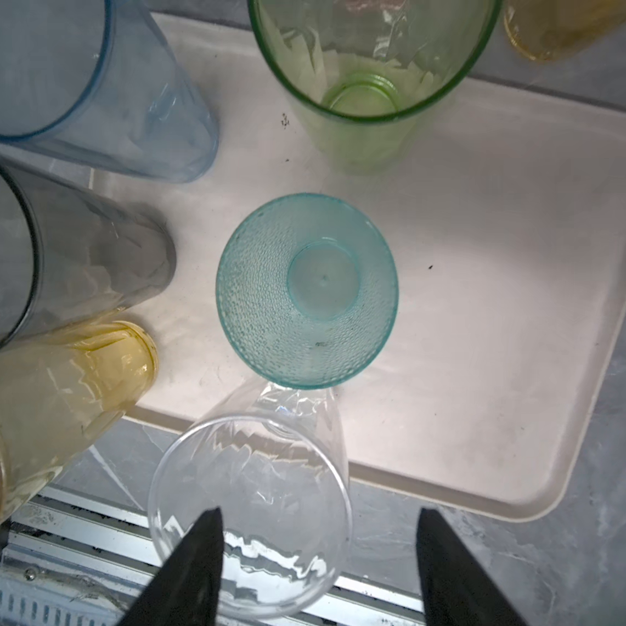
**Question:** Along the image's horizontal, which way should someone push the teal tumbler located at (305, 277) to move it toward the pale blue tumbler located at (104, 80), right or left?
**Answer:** left

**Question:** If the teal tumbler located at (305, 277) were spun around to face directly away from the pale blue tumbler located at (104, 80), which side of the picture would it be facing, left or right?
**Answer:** right

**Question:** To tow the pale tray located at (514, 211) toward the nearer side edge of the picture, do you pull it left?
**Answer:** no

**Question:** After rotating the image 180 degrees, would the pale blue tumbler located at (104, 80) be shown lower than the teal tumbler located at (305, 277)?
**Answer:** yes

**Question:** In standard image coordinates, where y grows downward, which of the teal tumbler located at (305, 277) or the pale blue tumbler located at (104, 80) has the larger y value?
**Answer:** the teal tumbler

